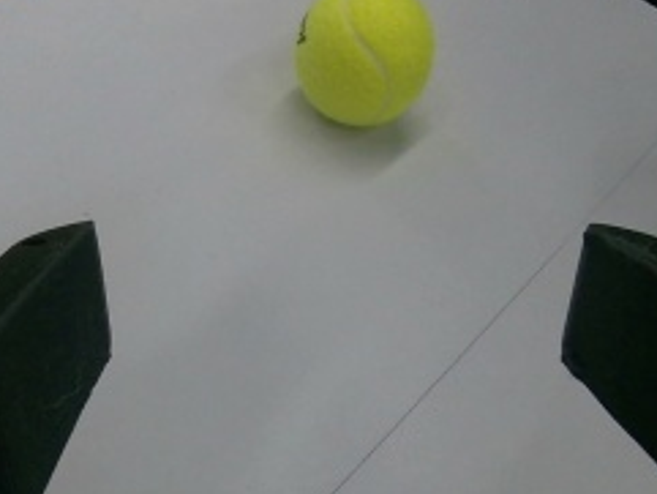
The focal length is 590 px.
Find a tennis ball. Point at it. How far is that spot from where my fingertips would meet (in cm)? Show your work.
Where the fingertips would meet: pixel (326, 283), depth ≈ 10.8 cm
Tennis ball: pixel (366, 28), depth ≈ 25.6 cm
Forward = object depth − fingertip depth = 25.6 − 10.8 = 14.8 cm
Right of the fingertips ≈ 2.4 cm
Down from the fingertips ≈ -11.7 cm
Total distance = √(forward² + right² + down²) = √(14.8² + 2.4² + (-11.7)²) = 19.0 cm
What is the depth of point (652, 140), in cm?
34.5
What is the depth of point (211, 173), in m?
0.270
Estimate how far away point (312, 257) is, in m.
0.254
